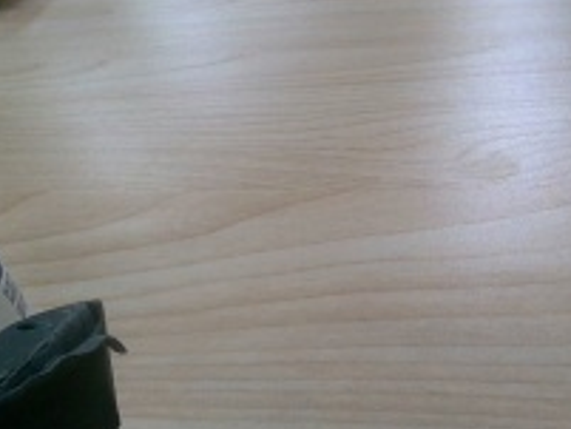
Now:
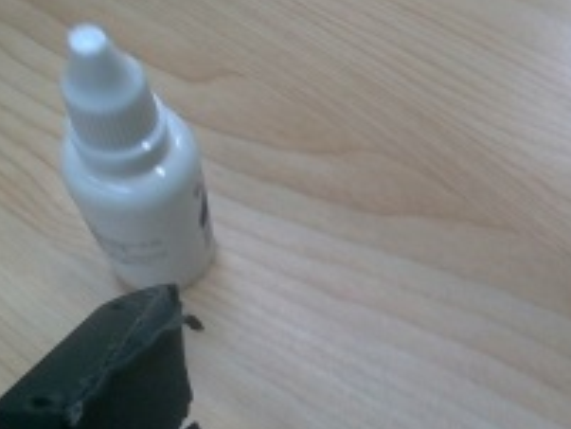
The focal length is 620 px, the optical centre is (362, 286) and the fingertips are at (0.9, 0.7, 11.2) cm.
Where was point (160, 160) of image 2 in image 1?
out of view
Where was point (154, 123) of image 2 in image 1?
out of view
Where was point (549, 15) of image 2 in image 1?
[316, 50]
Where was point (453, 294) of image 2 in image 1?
[307, 260]
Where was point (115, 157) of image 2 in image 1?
out of view
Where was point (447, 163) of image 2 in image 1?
[262, 171]
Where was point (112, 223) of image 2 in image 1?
out of view
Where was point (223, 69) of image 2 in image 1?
[22, 196]
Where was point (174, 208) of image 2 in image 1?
out of view
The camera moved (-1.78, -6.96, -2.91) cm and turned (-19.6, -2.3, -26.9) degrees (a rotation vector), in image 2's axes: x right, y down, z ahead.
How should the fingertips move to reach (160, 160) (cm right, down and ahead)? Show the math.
In image 1: out of view, so can't triangulate
Depth by eye ≈ 13.2 cm
Right of the camera = (x − centre x) × depth ÷ focal length = (160 − 362) × 13.2 ÷ 620 = -4.3 cm
Down from the camera = (y − centre y) × depth ÷ focal length = (160 − 286) × 13.2 ÷ 620 = -2.7 cm
Offset = (right, down, depth) − fingertips = (-4.3, -2.7, 13.2) − (0.9, 0.7, 11.2) = (-5.2, -3.4, 2.0) cm
Between the fingers? no
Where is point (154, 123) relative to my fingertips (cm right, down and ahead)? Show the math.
In image 1: out of view, so can't triangulate
Depth by eye ≈ 12.7 cm
Right of the camera = (x − centre x) × depth ÷ focal length = (154 − 362) × 12.7 ÷ 620 = -4.3 cm
Down from the camera = (y − centre y) × depth ÷ focal length = (123 − 286) × 12.7 ÷ 620 = -3.3 cm
Offset = (right, down, depth) − fingertips = (-4.3, -3.3, 12.7) − (0.9, 0.7, 11.2) = (-5.2, -4.0, 1.5) cm
Between the fingers? no
